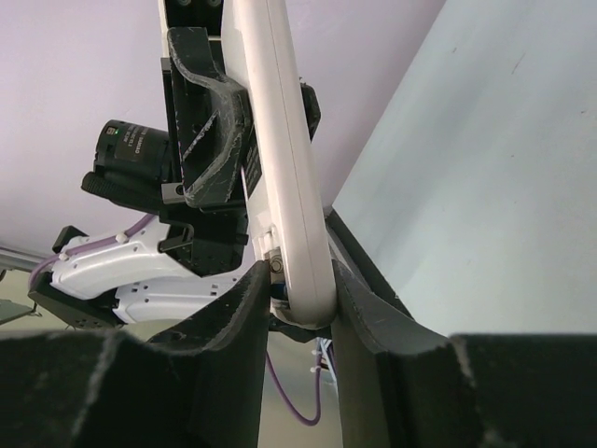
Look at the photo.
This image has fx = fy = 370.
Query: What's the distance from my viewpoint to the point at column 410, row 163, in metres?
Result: It's about 0.553 metres away.
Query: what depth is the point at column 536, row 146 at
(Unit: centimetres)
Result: The depth is 37.0 centimetres.
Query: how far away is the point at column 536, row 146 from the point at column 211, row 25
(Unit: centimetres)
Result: Estimated: 33.2 centimetres.
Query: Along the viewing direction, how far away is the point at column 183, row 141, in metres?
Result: Looks like 0.185 metres.
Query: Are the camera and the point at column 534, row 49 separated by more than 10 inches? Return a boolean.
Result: True
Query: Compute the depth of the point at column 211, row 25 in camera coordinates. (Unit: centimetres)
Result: Looks like 23.4 centimetres.
